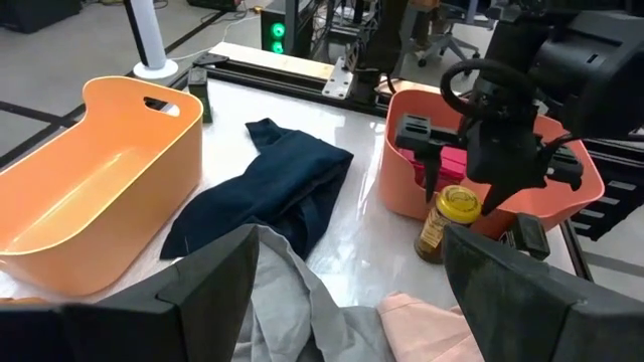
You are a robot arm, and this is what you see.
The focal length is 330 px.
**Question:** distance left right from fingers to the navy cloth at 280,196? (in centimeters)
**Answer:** left: 7.1 cm

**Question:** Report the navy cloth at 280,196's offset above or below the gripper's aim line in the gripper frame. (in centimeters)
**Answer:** down: 11.2 cm

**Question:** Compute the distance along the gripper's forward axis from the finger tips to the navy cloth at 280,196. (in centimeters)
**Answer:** 31.5 cm

